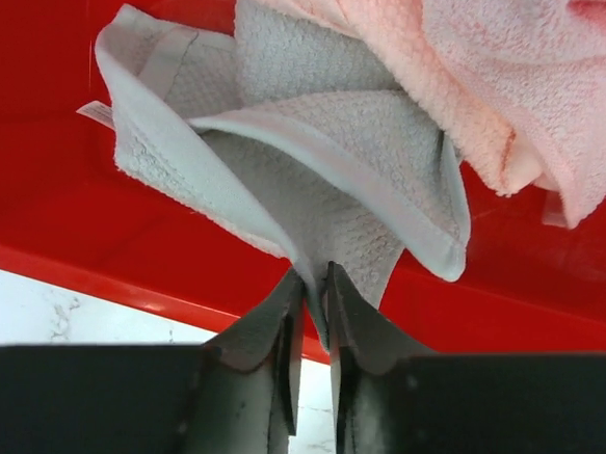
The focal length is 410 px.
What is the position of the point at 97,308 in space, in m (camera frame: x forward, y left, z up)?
(0.281, 0.140, -0.055)

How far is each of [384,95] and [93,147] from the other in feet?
0.542

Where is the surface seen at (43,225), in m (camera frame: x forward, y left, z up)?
(0.193, 0.121, 0.000)

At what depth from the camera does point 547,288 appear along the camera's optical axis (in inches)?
8.78

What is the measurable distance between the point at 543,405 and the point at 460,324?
18.1cm

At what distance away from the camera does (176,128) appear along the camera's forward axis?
0.132 meters

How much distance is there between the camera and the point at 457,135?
159mm

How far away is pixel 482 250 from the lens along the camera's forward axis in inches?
8.73

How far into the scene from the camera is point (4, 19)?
168 millimetres

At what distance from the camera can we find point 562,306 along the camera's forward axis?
0.225m

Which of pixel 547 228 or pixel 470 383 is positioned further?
pixel 547 228

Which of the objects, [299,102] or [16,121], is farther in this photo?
[16,121]

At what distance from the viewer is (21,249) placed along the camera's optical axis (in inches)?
7.04

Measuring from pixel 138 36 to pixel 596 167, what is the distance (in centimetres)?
21.6

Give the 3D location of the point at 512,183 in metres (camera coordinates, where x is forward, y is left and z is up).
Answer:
(0.170, -0.090, 0.019)

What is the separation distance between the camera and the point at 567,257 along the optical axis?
0.215 metres

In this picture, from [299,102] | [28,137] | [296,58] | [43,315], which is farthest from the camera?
[43,315]

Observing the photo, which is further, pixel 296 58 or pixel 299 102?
pixel 296 58

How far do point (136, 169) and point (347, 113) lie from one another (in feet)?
0.248

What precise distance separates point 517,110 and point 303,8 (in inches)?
3.44

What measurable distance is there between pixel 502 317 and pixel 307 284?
133 millimetres

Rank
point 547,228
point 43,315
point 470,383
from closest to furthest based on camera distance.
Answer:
point 470,383
point 547,228
point 43,315

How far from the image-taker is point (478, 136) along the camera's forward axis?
0.158m
